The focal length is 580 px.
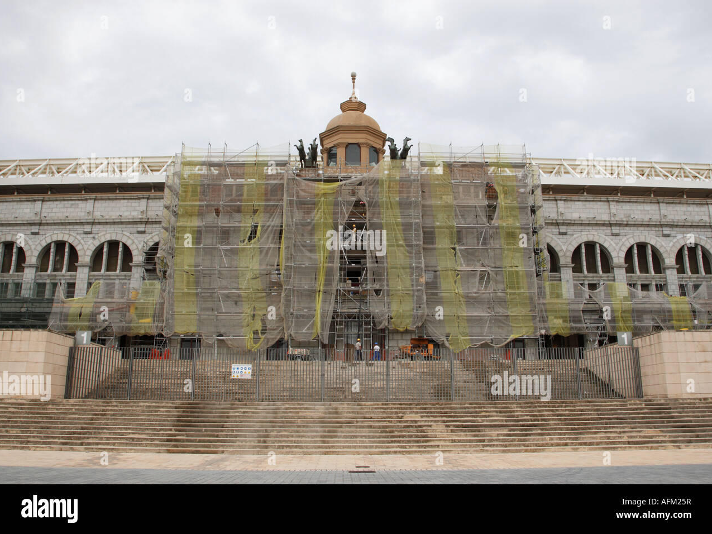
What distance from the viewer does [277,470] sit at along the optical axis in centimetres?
1292

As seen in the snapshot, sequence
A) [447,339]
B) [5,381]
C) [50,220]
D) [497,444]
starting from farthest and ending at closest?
[50,220] → [447,339] → [5,381] → [497,444]

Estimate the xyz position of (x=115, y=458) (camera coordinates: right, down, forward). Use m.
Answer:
(-6.26, 5.00, 15.20)

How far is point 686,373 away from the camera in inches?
822

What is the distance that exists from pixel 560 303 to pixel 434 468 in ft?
78.4

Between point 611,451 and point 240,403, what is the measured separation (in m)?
11.9

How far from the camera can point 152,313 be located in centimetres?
3438

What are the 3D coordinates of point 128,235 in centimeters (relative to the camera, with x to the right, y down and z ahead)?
(-1601, -218, 4107)

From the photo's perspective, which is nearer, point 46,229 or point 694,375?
point 694,375

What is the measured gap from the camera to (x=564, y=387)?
2196 centimetres

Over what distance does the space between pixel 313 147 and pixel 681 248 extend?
2716 centimetres

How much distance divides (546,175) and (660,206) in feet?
28.0

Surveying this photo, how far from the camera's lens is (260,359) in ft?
73.6

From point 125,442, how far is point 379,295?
61.1ft

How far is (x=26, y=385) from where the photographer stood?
2051cm

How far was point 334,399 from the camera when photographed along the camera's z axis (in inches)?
849

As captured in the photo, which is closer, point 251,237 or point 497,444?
point 497,444

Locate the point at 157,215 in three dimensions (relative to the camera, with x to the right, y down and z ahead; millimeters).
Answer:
(-14061, -3615, 41226)

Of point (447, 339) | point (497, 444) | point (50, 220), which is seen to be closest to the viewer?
point (497, 444)

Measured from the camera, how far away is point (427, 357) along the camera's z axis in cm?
2875

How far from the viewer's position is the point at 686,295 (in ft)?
128

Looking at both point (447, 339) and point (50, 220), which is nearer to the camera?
point (447, 339)

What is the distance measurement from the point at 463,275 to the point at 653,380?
13.5m
